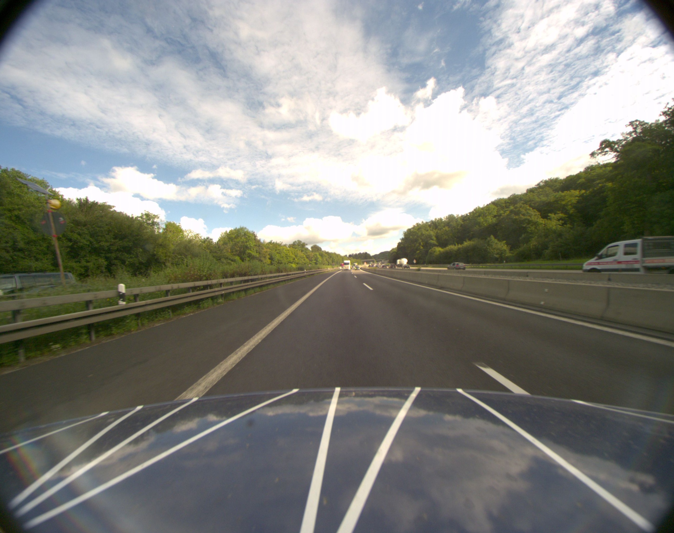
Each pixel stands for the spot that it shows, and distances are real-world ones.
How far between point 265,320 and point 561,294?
30.2 feet

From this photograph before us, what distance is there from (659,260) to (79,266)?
42.0 metres

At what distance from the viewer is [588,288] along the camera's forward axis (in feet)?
25.6

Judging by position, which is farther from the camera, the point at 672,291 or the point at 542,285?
the point at 542,285

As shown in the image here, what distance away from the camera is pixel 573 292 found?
6.83m

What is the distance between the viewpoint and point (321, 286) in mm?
19521

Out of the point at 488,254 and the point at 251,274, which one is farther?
the point at 488,254

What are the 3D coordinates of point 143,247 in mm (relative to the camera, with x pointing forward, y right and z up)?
(29736, -24506, 2651)

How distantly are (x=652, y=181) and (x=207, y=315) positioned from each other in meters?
57.6

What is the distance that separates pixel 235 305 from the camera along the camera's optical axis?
1096 cm

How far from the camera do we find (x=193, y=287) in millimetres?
9807

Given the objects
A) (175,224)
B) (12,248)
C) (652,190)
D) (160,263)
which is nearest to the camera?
(12,248)

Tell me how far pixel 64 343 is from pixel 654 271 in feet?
75.5

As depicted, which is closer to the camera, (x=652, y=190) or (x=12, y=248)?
(x=12, y=248)

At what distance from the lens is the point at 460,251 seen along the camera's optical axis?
253ft

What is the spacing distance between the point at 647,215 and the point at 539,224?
28293mm

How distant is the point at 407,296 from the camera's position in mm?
12166

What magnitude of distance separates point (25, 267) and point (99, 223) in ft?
24.8

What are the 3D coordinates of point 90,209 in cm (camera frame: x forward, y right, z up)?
(2570, -2692, 652)

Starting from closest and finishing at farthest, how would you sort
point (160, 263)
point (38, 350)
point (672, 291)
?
1. point (38, 350)
2. point (672, 291)
3. point (160, 263)

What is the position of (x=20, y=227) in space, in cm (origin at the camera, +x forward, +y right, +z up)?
(1944, -2609, 340)

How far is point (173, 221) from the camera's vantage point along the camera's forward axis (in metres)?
67.4

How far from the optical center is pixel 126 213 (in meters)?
38.3
